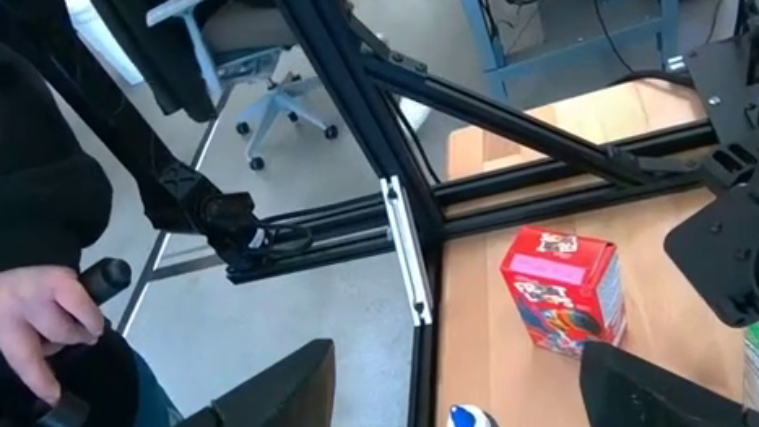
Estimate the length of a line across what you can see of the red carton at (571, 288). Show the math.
Real size ≈ 8.0 cm
Edges: (512, 296), (620, 283)
Apparent size = √((620 − 512)² + (296 − 283)²) = 109 px
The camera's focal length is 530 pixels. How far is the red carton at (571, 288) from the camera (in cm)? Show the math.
Distance from the camera = focal length × real size / apparent size = 530 × 8.0 / 109 = 38.9 cm
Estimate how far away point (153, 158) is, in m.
0.576
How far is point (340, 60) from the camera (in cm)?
43.3
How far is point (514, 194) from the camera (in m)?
0.591
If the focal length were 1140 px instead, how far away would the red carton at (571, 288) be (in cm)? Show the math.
Distance from the camera = focal length × real size / apparent size = 1140 × 8.0 / 109 = 83.7 cm
